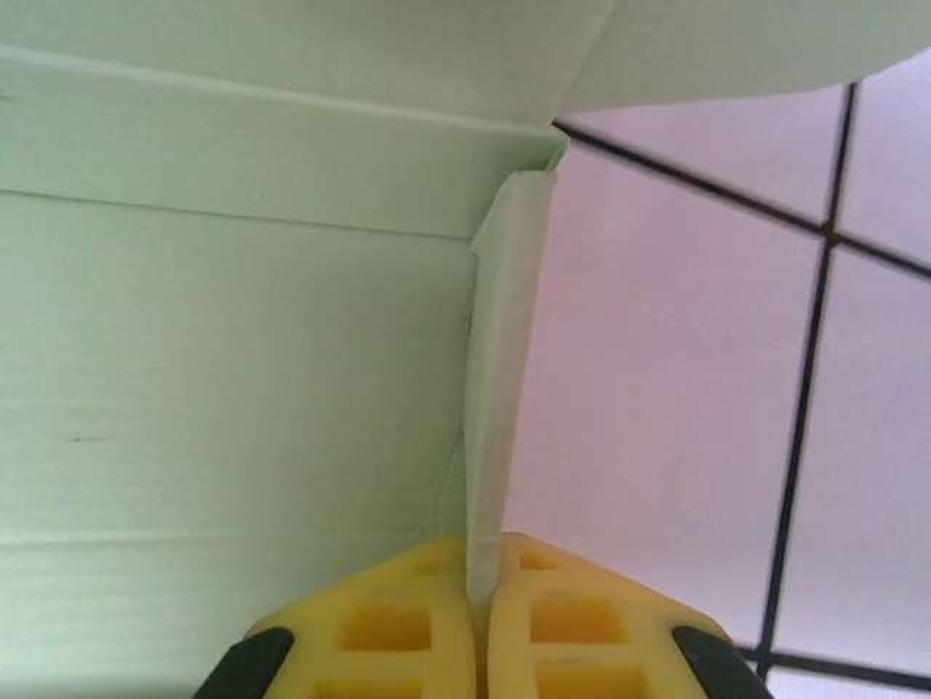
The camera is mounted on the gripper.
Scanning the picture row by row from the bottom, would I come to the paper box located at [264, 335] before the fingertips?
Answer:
no
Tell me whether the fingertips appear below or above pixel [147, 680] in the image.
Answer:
above
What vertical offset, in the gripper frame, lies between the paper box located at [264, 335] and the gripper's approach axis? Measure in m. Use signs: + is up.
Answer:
0.029
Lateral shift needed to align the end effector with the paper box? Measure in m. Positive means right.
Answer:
-0.039
